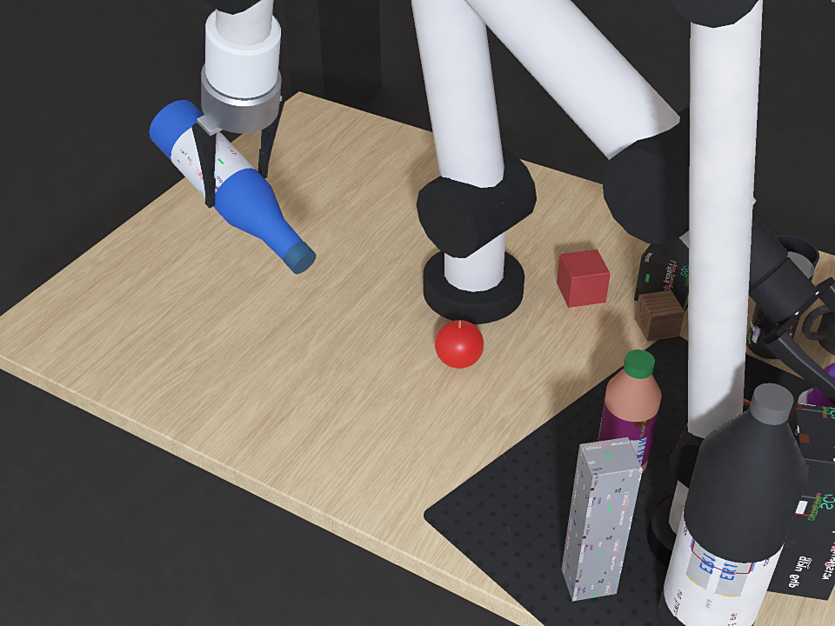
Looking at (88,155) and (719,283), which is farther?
(88,155)

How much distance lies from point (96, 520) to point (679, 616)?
1.252 meters

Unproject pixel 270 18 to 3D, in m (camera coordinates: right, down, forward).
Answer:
(-0.127, -0.255, 0.912)

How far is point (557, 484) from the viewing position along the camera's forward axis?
3.779 ft

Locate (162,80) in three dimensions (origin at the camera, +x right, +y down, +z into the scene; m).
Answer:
(-0.757, -0.690, 3.125)

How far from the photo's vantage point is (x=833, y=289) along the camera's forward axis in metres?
1.031

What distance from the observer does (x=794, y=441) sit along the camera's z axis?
2.766ft

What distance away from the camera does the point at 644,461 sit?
3.768ft

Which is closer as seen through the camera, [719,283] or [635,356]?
[719,283]

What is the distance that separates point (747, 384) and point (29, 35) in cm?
282.1

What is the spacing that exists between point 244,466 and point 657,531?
451mm

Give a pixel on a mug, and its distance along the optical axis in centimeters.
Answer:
(823, 329), 130.8 centimeters

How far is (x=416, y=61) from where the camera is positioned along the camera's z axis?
3207 mm

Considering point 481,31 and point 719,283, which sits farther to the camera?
point 481,31

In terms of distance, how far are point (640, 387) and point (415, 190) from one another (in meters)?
0.606

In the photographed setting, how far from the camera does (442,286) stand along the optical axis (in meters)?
1.354

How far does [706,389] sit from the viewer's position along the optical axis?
0.923 m

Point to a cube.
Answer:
[583, 278]

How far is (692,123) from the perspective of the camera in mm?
787
